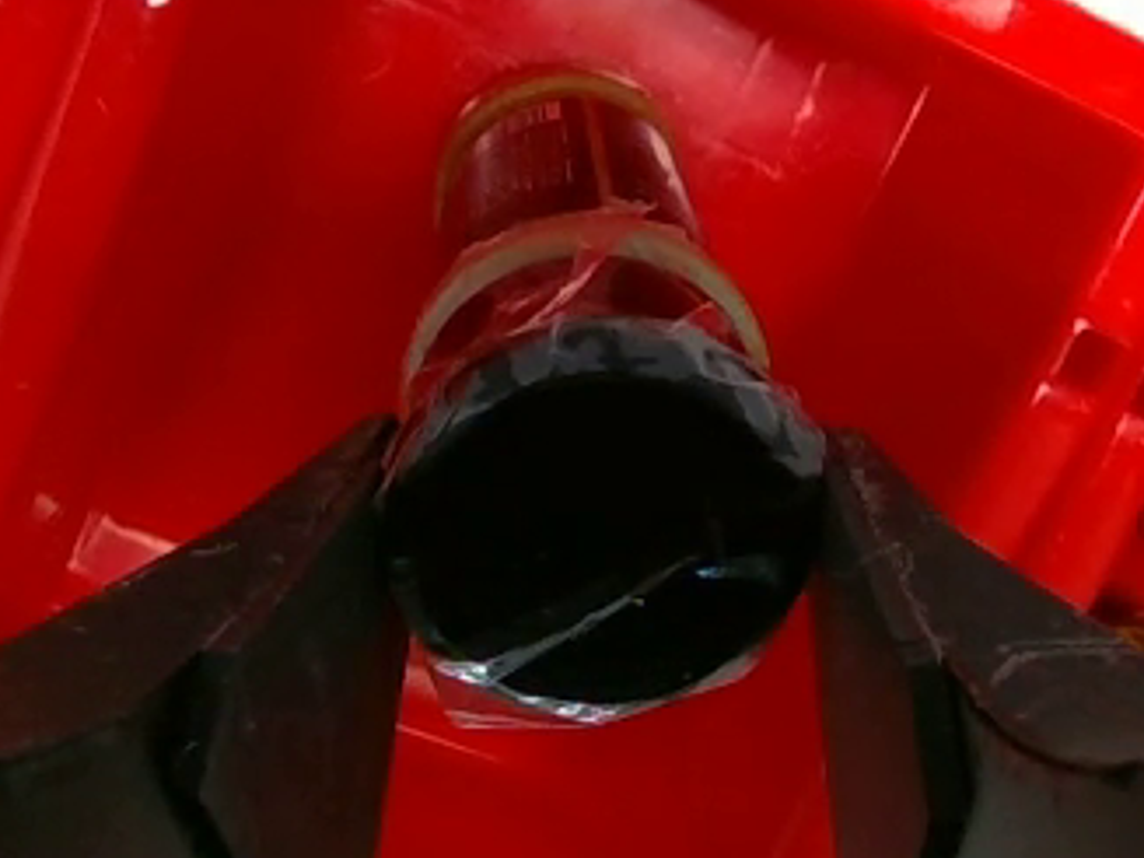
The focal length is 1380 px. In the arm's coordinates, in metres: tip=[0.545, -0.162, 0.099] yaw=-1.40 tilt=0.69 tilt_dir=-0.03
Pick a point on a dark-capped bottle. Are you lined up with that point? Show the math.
Dark-capped bottle: at (561, 190)
Where the gripper would land if it went straight down: (613, 454)
Gap right in the picture: about -0.003 m
Gap up in the picture: about 0.025 m
Picture right, in the arm's axes = (cos(yaw), sin(yaw)) = (cos(-1.40), sin(-1.40)) = (0.170, -0.985)
Picture up, in the arm's axes = (-sin(yaw), cos(yaw)) = (0.985, 0.170)
Move = gap right * picture right + gap up * picture up = -0.003 * (0.170, -0.985) + 0.025 * (0.985, 0.170) = (0.024, 0.007) m
New position = tip + move = (0.545, -0.162) + (0.024, 0.007) = (0.569, -0.155) m
Length of the move = sqrt(0.024^2 + 0.007^2) = 0.025 m
Lined up (within 0.02 m)? 0.025 >= 0.02, so no
